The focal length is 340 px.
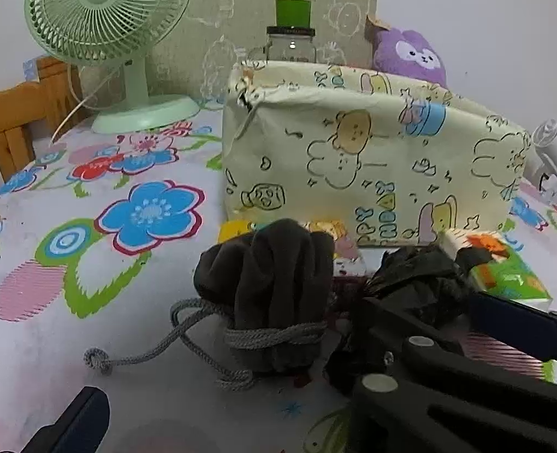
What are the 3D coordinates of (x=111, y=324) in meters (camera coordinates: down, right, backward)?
(0.047, -0.084, -0.149)

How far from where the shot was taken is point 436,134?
167 mm

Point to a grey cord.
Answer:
(148, 356)

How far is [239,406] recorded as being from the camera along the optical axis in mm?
118

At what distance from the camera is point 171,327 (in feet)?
0.49

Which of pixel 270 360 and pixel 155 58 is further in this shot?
pixel 155 58

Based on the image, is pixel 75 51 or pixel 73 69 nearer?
pixel 75 51

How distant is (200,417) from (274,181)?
117 mm

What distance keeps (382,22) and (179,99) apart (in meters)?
0.40

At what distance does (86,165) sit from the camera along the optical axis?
32.7 centimetres

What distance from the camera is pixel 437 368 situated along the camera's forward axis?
0.07 m

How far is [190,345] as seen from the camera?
13.9cm

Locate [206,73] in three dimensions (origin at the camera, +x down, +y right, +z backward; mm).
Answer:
(-290, -123, -571)

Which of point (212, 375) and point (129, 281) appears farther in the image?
point (129, 281)

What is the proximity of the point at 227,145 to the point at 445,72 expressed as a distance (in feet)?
1.80

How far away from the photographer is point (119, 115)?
438mm

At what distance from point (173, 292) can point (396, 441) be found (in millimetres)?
145

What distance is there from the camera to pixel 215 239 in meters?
0.21
